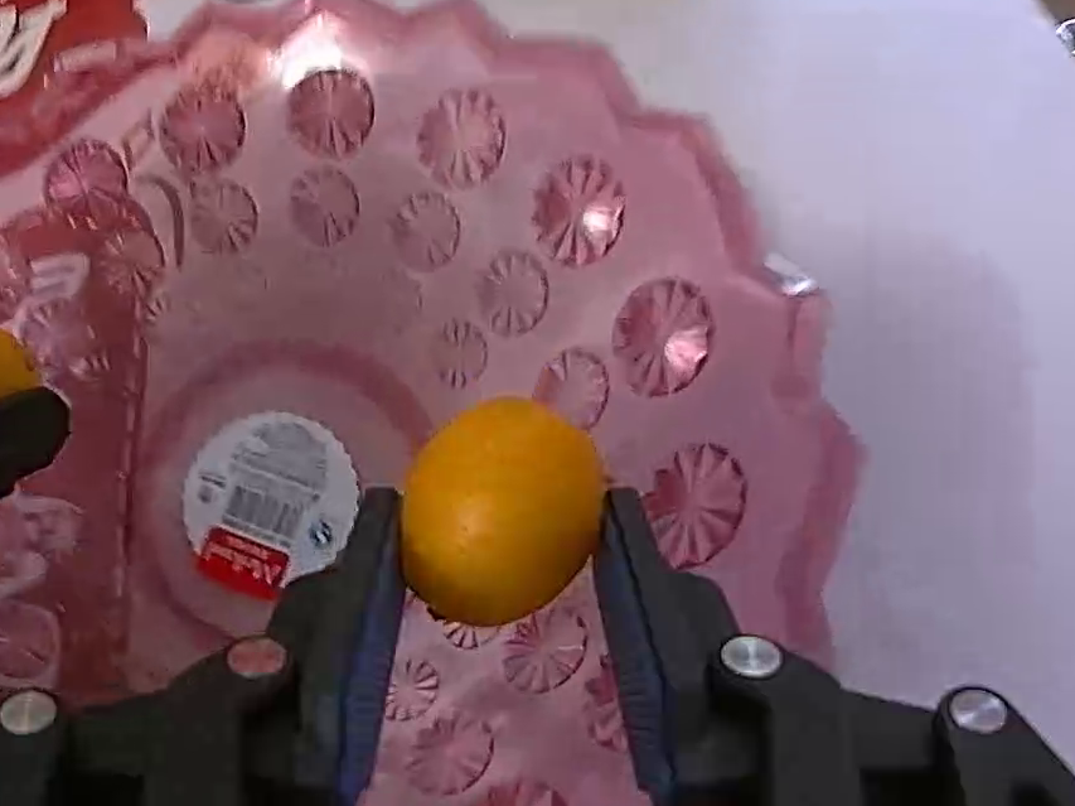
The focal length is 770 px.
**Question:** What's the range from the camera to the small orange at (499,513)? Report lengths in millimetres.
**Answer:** 102 millimetres

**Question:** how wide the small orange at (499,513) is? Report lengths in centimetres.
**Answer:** 2.9 centimetres

